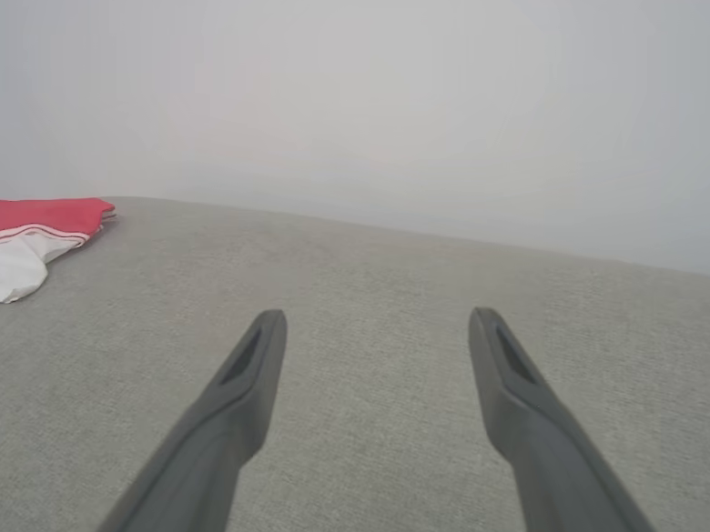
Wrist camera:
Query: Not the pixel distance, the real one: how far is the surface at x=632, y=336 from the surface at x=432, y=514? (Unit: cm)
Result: 18.3 centimetres
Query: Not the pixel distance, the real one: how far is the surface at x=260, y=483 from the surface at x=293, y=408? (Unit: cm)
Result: 4.5 centimetres
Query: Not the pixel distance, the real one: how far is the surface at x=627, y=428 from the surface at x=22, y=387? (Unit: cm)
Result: 38.5 centimetres
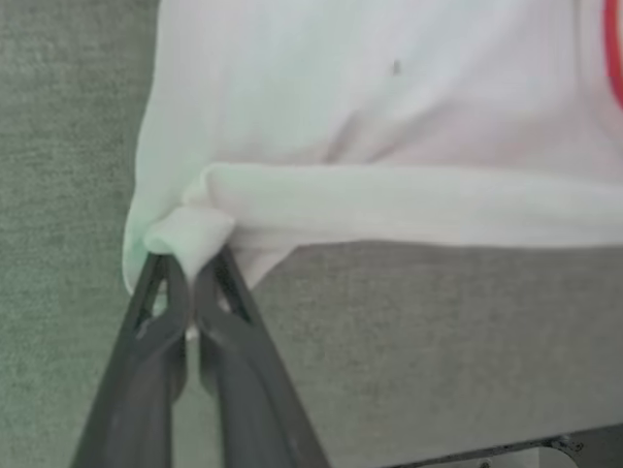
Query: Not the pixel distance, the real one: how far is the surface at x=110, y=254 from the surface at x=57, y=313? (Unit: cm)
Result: 1.9 centimetres
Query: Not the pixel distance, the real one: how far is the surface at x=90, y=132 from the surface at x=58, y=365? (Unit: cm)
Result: 5.7 centimetres
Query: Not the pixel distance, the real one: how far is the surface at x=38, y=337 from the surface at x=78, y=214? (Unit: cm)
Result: 3.2 centimetres
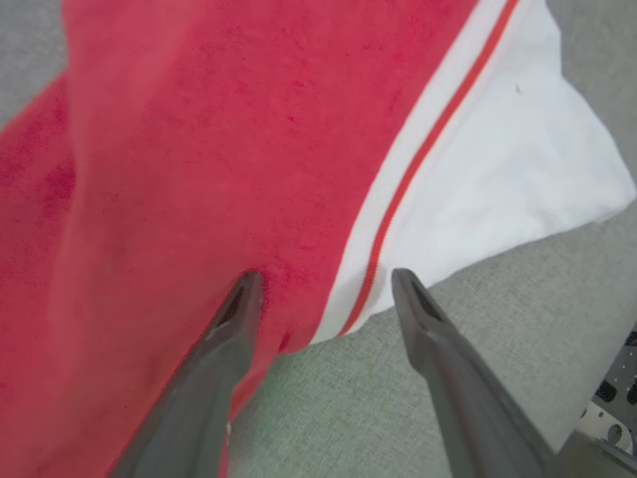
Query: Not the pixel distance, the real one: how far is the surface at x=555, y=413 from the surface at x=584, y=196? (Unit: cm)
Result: 12.1 centimetres
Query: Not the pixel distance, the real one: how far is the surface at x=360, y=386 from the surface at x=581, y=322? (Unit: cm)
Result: 13.1 centimetres
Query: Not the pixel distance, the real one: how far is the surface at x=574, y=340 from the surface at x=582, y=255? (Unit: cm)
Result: 4.8 centimetres
